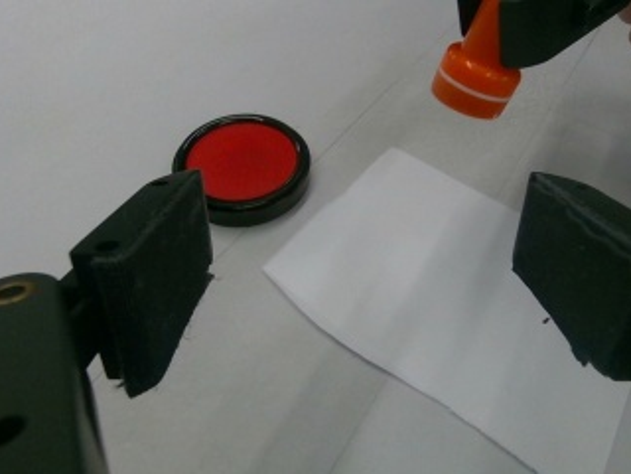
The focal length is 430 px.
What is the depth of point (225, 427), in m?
0.155
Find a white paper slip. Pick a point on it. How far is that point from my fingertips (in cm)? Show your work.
Where the fingertips would meet: pixel (354, 218), depth ~ 10.8 cm
White paper slip: pixel (391, 269), depth ~ 19.6 cm
Forward = object depth - fingertip depth = 19.6 - 10.8 = 8.8 cm
Right of the fingertips ~ 2.1 cm
Down from the fingertips ~ 1.9 cm
Distance = sqrt(forward**2 + right**2 + down**2) = sqrt(8.8**2 + 2.1**2 + 1.9**2) = 9.2 cm
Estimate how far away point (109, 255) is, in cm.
6.7
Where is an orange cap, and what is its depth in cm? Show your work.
Location: (476, 83)
Edges: (457, 44), (520, 81)
Apparent span = sqrt((520 - 457)**2 + (81 - 44)**2) = 73 px
True span ~ 2.3 cm
Distance = focal length * true span / apparent span = 430 * 2.3 / 73 = 13.5 cm
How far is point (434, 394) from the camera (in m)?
0.164
